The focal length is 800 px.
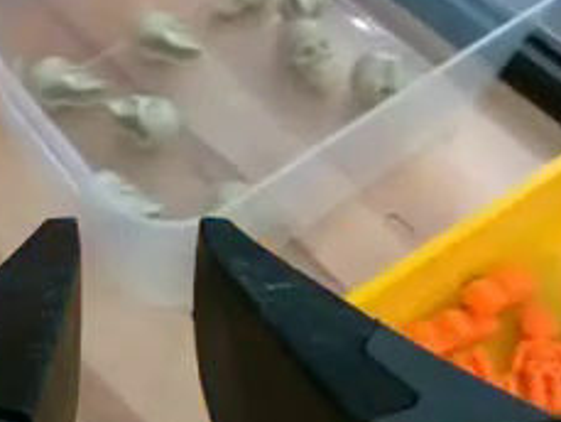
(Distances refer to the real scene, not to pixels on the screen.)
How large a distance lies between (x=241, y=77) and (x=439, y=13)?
9.3cm

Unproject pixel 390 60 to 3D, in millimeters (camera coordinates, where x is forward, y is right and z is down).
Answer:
(356, 45, -64)

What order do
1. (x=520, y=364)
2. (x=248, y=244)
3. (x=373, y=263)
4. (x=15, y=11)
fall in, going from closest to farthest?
(x=248, y=244) < (x=520, y=364) < (x=373, y=263) < (x=15, y=11)

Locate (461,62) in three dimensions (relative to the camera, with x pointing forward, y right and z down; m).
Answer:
(0.288, 0.059, -0.050)

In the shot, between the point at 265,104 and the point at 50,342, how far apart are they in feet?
0.970

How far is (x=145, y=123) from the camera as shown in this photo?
1.050 ft

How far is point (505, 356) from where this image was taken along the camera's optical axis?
310 millimetres

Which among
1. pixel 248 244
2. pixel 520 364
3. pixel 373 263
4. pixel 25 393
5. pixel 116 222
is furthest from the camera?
pixel 373 263

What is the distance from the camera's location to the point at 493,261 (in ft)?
1.018

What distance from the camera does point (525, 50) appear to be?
1.228ft

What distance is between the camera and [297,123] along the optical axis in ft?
1.170

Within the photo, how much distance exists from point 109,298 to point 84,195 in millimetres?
59

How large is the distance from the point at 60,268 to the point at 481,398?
4.3 centimetres

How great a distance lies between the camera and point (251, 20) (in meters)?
0.380

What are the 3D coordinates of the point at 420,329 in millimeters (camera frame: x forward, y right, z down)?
(300, 45, 40)

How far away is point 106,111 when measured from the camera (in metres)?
0.336

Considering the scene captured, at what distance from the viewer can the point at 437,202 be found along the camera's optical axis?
0.348 metres

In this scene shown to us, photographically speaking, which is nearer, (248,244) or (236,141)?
(248,244)

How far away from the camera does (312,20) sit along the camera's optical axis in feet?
1.207

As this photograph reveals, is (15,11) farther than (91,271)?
Yes

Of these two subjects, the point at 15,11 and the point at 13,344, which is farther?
the point at 15,11

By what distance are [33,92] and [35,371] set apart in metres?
0.290

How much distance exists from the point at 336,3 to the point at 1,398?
13.80 inches
